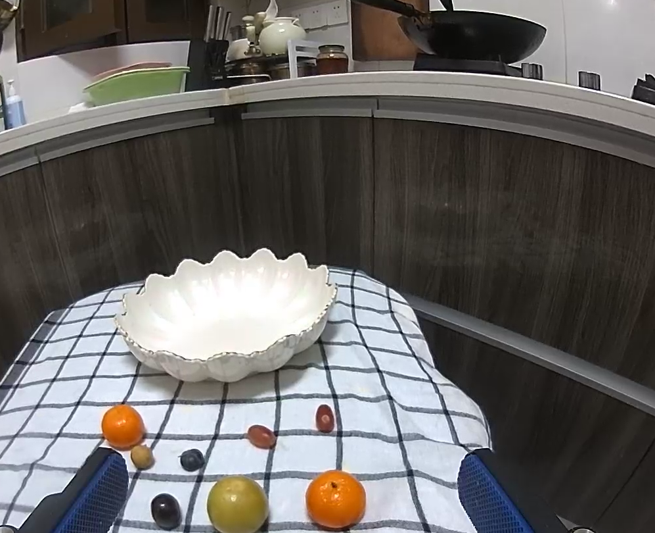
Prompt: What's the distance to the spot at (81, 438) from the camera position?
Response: Roughly 341 mm

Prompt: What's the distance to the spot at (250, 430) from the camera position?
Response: Roughly 353 mm

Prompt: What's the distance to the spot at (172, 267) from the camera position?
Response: Roughly 861 mm

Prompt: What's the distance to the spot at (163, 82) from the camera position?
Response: Roughly 998 mm

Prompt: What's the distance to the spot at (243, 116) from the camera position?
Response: Roughly 854 mm

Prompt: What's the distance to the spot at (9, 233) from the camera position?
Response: Roughly 556 mm

